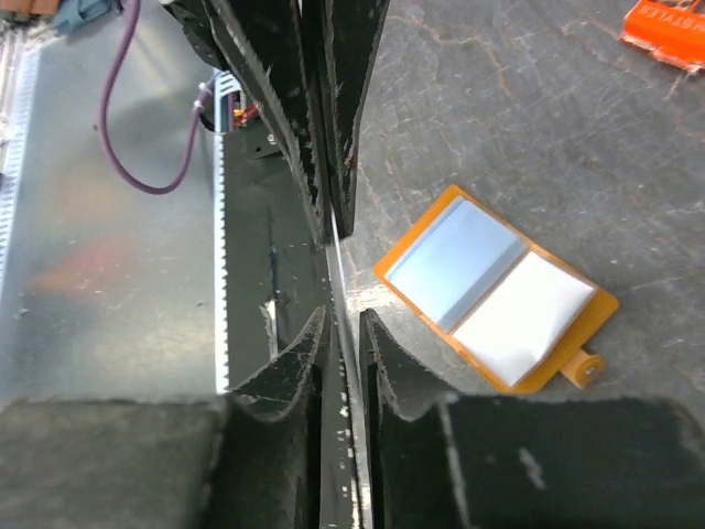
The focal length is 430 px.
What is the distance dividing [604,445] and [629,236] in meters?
0.343

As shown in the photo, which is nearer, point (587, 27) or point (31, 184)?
point (587, 27)

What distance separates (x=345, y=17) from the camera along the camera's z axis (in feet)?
0.312

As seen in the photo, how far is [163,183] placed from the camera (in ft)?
1.661

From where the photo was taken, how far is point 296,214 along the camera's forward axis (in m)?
0.427

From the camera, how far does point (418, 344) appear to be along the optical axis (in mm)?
351

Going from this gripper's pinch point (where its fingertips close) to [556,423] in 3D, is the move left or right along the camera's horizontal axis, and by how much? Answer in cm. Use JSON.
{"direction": "right", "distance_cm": 1.8}

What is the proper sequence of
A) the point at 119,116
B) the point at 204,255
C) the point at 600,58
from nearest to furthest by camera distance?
the point at 600,58, the point at 204,255, the point at 119,116

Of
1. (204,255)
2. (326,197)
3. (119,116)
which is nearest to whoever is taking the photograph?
(326,197)

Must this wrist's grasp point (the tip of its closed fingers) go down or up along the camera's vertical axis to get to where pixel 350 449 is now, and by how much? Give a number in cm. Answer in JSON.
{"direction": "down", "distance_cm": 13.0}

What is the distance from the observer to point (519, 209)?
1.153 feet

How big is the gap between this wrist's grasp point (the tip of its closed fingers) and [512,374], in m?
0.204

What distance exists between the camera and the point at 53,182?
0.586 meters

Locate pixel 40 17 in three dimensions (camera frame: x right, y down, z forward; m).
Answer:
(-0.527, -0.423, 0.727)

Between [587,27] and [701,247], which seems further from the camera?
[587,27]

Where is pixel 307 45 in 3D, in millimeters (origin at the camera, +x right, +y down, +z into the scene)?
(-10, -51, 98)

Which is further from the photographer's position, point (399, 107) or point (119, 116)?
point (119, 116)

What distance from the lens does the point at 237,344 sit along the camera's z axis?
40.7 cm

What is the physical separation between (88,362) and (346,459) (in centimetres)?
31.4

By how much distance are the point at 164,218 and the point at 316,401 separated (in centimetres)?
46.6

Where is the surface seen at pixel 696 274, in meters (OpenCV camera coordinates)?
(0.239, 0.006, 0.294)

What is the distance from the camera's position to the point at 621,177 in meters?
0.330

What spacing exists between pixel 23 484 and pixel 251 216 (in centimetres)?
42.6

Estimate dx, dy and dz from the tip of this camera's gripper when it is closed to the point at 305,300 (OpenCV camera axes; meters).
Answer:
(-0.039, 0.014, 0.249)

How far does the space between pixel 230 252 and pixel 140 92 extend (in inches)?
11.98

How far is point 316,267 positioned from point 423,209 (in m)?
0.111

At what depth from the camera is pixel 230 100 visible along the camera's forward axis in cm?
50.9
